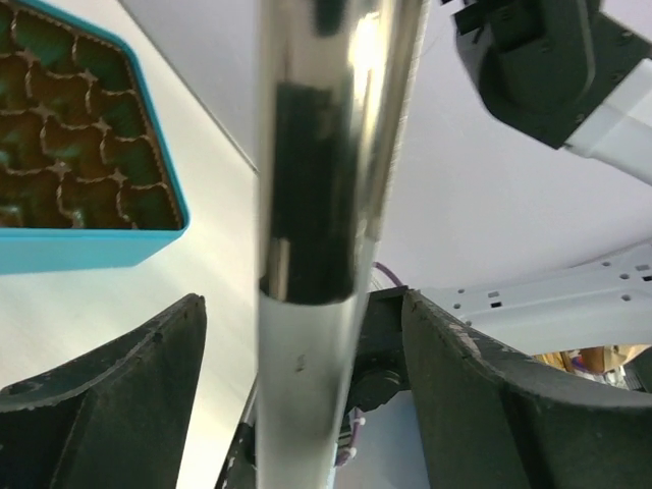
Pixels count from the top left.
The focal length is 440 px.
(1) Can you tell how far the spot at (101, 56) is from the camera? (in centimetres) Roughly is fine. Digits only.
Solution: 35
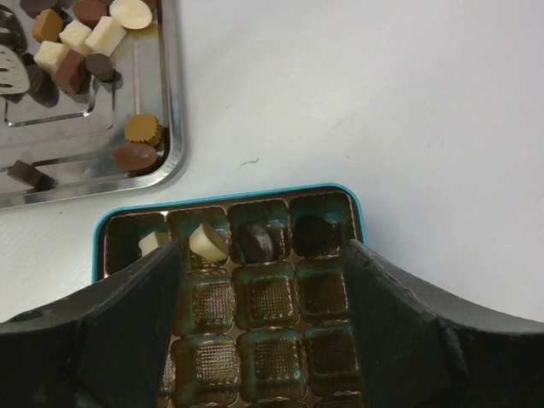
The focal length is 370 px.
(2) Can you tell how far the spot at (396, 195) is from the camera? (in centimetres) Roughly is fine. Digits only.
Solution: 30
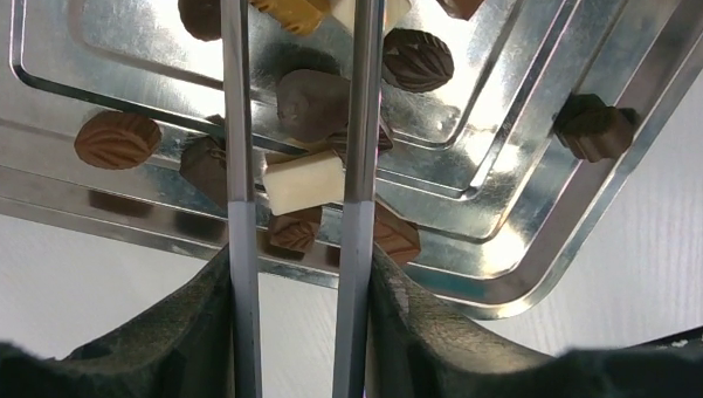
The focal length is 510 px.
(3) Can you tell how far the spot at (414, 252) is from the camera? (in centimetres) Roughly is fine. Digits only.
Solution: 26
